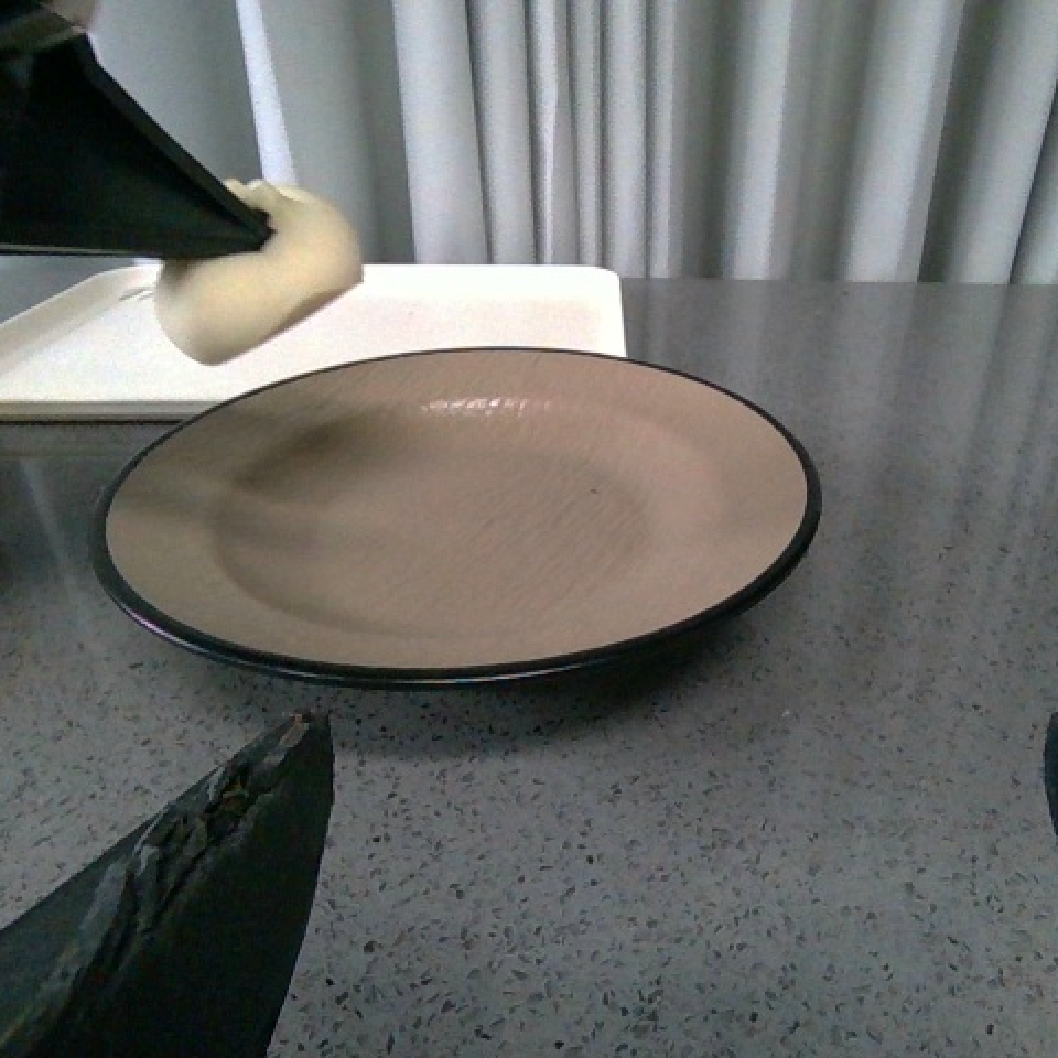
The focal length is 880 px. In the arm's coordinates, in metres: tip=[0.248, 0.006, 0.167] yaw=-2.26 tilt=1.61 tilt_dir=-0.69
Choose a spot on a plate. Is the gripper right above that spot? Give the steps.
Plate: at (468, 508)
Spot straight below the gripper: below the image
Error right in the image ≈ -0.057 m
Error up in the image ≈ 0.212 m
Image right, in the arm's axes = (cos(yaw), sin(yaw)) = (cos(-2.26), sin(-2.26)) = (-0.636, -0.772)
Image up, in the arm's axes = (-sin(yaw), cos(yaw)) = (0.772, -0.636)
Move = error right × image right + error up × image up = -0.057 × (-0.636, -0.772) + 0.212 × (0.772, -0.636) = (0.200, -0.091) m
New position = tip + move = (0.248, 0.006) + (0.200, -0.091) = (0.448, -0.085) m
Length of the move = √(0.200² + (-0.091)²) = 0.220 m
Lined up (within 0.02 m)? 0.220 ≥ 0.02, so no
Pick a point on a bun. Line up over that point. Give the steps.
Bun: at (256, 270)
Spot straight below the gripper: below the image
Error right in the image ≈ -0.105 m
Error up in the image ≈ 0.181 m
Image right, in the arm's axes = (cos(yaw), sin(yaw)) = (cos(-2.26), sin(-2.26)) = (-0.636, -0.772)
Image up, in the arm's axes = (-sin(yaw), cos(yaw)) = (0.772, -0.636)
Move = error right × image right + error up × image up = -0.105 × (-0.636, -0.772) + 0.181 × (0.772, -0.636) = (0.207, -0.034) m
New position = tip + move = (0.248, 0.006) + (0.207, -0.034) = (0.455, -0.028) m
Length of the move = √(0.207² + (-0.034)²) = 0.210 m
Lined up before moving (within 0.02 m)? 0.210 ≥ 0.02, so no
